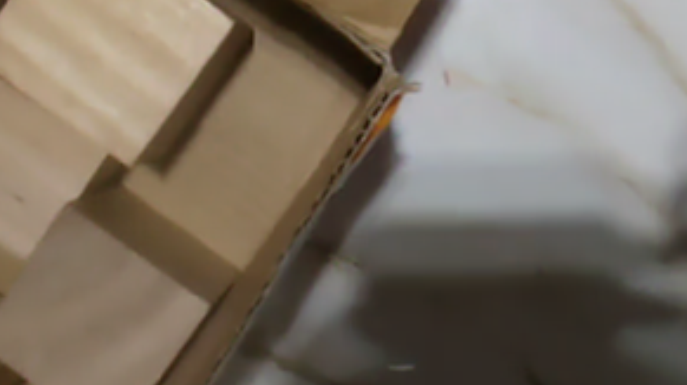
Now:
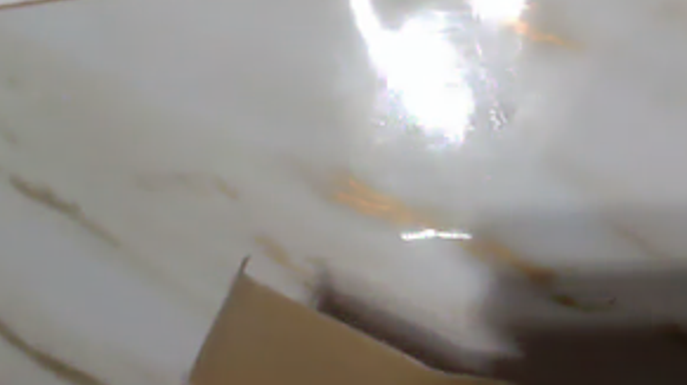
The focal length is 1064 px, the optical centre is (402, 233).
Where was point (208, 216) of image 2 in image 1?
out of view
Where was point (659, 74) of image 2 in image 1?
out of view
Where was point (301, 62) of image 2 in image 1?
out of view
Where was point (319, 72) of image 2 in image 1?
out of view
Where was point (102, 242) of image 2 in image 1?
out of view
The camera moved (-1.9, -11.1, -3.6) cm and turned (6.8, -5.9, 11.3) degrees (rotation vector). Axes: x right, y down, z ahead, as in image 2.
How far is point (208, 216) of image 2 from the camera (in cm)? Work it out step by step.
Match in image 1: out of view, so can't triangulate
Depth ≈ 44.9 cm
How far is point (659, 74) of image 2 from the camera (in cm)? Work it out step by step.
Match in image 1: out of view, so can't triangulate
Depth ≈ 43.4 cm
